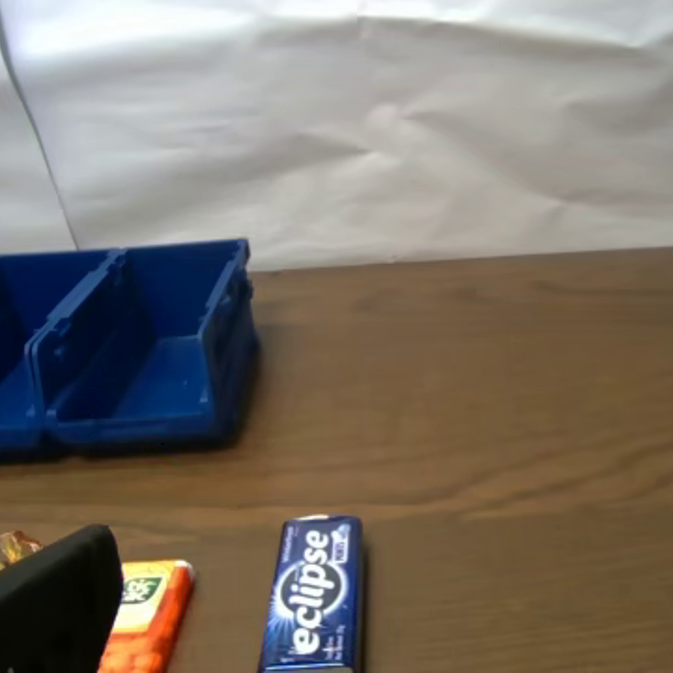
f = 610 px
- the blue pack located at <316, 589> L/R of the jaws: Left
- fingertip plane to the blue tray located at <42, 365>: 8.9 inches
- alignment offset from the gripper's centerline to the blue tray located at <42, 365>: Left by 8.6 inches, then down by 4.1 inches
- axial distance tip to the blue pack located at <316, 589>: 4.2 inches
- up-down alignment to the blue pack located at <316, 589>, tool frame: Down by 5.7 inches
